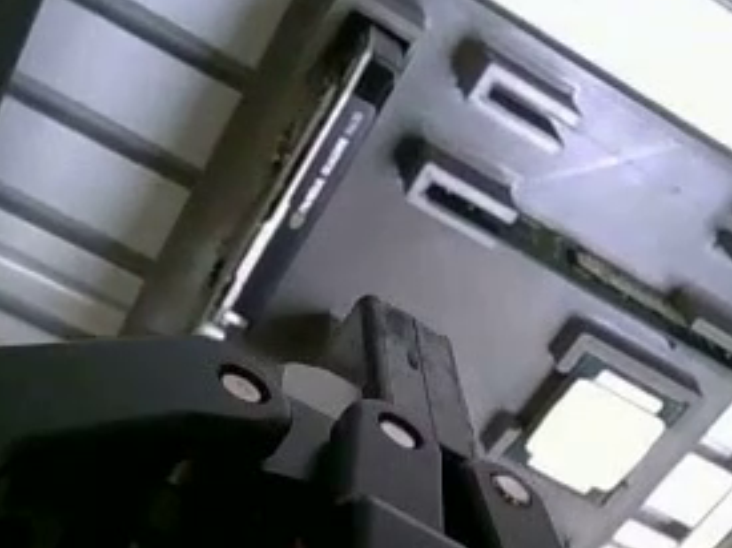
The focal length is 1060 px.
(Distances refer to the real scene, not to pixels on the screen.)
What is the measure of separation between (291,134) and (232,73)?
0.170 ft

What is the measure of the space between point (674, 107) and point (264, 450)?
289 millimetres

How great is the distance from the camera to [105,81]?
35.8 centimetres

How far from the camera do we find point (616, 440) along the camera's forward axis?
1.294ft

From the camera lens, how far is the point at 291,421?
0.11 metres

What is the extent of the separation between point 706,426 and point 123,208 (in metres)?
0.24

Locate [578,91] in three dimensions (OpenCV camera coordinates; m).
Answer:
(0.070, -0.059, 0.354)

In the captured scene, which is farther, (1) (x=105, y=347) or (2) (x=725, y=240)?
(2) (x=725, y=240)

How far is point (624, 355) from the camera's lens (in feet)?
1.26

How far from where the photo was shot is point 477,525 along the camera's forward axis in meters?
0.12

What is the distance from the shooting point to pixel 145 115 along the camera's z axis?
363mm

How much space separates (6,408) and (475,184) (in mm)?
269

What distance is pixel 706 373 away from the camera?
15.63 inches

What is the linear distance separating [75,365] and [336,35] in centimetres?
22.5

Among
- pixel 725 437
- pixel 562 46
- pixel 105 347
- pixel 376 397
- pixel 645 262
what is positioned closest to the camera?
pixel 105 347

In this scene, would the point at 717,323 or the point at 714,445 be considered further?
the point at 714,445

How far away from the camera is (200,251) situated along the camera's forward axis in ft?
1.24

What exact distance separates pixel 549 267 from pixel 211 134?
0.12 m

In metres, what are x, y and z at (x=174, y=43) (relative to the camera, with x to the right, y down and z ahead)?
(-0.063, -0.074, 0.354)

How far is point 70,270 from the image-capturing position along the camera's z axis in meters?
0.39

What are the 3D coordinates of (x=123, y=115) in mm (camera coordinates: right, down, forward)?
(-82, -53, 363)

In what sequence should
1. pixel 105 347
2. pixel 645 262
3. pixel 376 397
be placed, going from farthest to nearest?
pixel 645 262 → pixel 376 397 → pixel 105 347

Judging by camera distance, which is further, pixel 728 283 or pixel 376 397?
pixel 728 283
